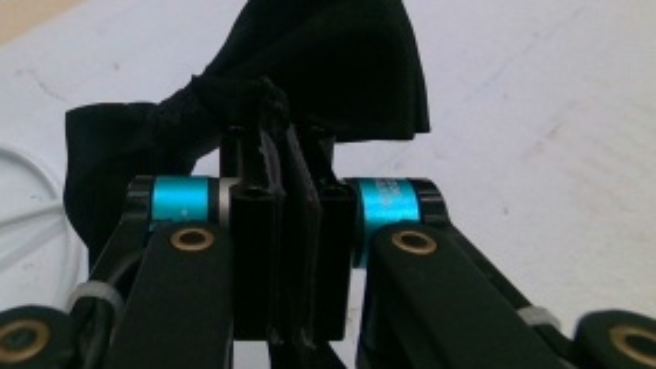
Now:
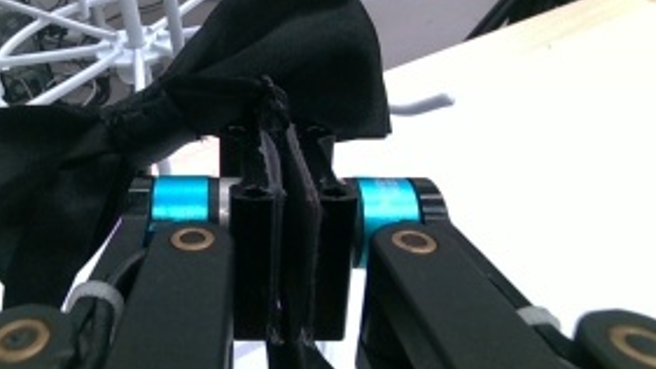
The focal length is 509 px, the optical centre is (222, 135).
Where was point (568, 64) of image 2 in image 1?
out of view
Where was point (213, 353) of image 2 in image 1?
on the gripper
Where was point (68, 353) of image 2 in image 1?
on the gripper
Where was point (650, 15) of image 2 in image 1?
out of view
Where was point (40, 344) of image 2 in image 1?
on the gripper
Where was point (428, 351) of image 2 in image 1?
on the gripper
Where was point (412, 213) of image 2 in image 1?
on the gripper
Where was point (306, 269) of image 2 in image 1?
on the gripper
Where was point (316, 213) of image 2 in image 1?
on the gripper
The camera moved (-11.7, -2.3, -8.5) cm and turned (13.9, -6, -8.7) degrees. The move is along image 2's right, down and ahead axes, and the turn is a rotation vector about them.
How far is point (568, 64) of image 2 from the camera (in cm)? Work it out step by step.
Match in image 1: out of view, so can't triangulate
Depth ≈ 49.1 cm
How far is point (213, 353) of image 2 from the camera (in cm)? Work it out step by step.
Match in image 1: it moves with the camera, so can't triangulate
Depth ≈ 5.2 cm
